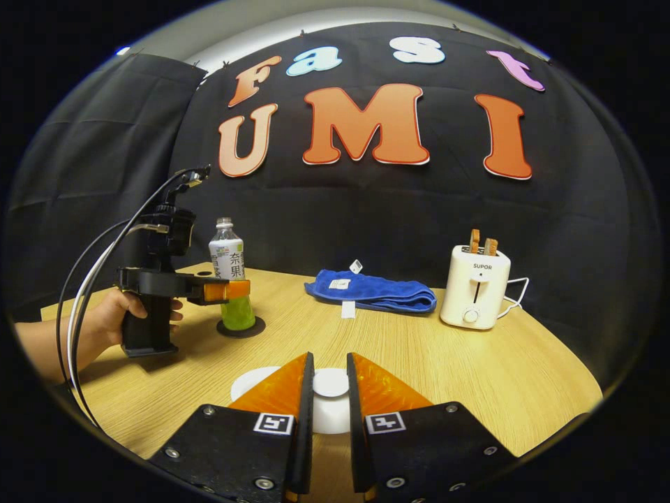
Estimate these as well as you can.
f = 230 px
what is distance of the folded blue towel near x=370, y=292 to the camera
I'd say 19.5 in.

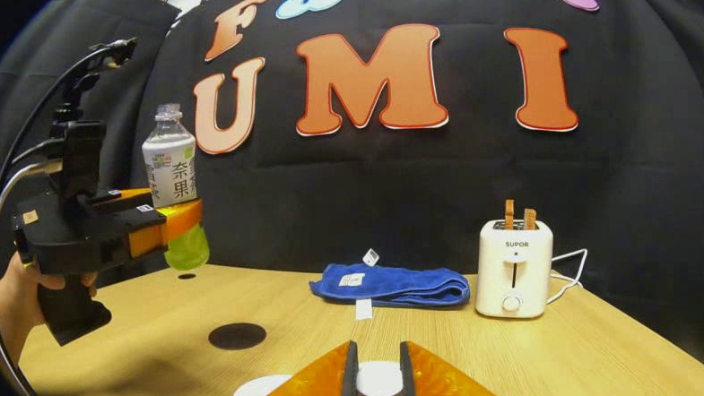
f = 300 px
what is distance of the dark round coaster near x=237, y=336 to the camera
I'd say 14.2 in.

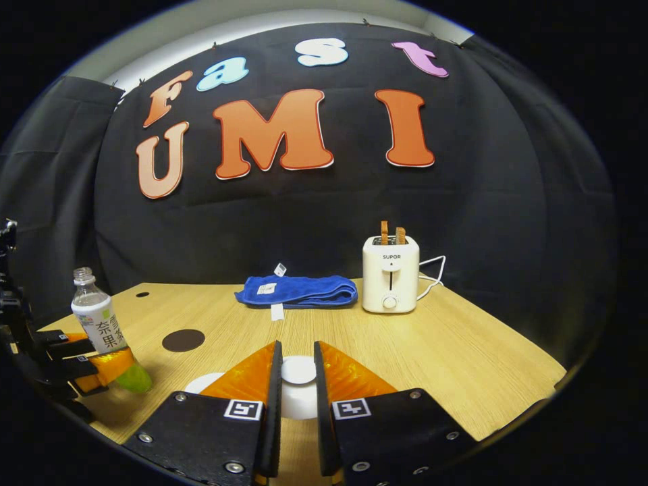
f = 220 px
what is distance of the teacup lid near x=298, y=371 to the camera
I'd say 4.3 in.

